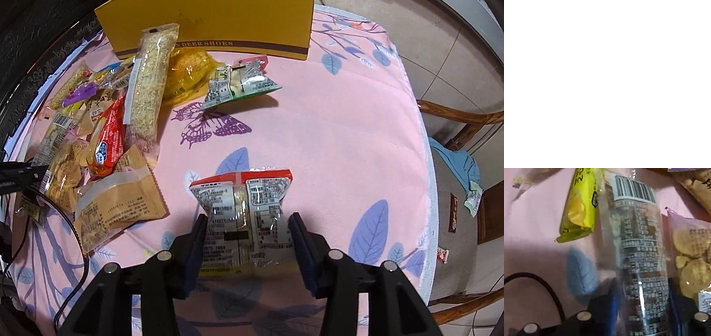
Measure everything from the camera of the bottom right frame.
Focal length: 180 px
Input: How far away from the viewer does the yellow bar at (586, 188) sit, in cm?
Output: 12.5 cm
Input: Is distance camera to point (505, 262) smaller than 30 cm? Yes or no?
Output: Yes
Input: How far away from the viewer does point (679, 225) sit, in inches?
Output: 4.6 in
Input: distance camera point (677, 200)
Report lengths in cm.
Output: 14.3 cm
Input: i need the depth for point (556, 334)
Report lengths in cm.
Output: 7.6 cm
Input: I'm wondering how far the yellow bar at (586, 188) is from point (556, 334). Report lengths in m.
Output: 0.097 m
